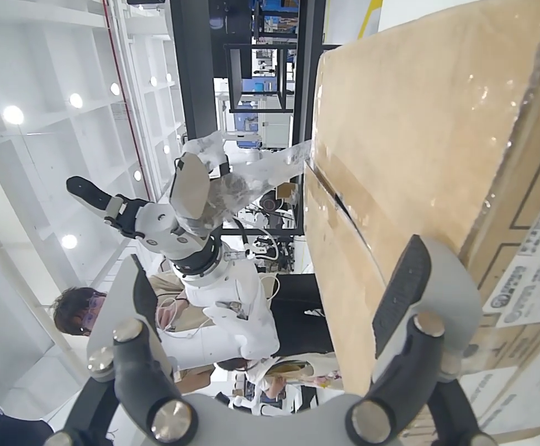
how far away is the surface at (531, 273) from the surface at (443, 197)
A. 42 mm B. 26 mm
A
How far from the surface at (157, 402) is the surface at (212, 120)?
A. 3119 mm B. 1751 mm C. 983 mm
C
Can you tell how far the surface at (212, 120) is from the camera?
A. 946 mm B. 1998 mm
A
